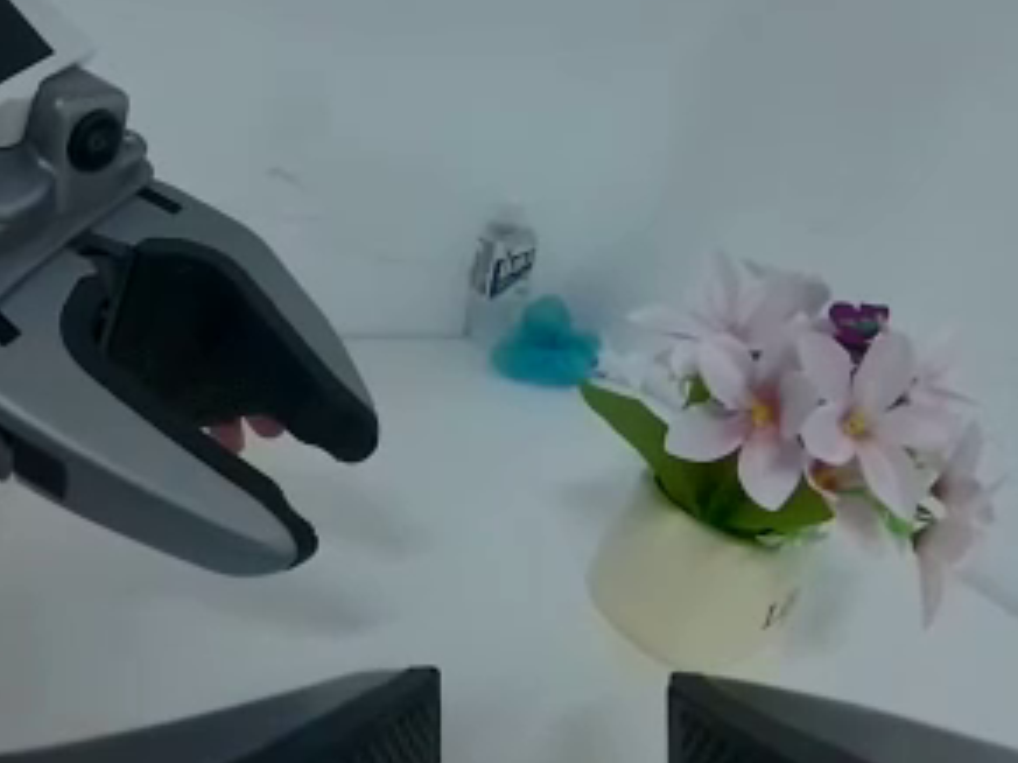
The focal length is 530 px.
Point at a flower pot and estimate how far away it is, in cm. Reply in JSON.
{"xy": [701, 600], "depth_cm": 24.3}
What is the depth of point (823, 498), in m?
0.187
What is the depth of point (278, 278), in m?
0.162
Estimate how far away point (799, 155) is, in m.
0.468
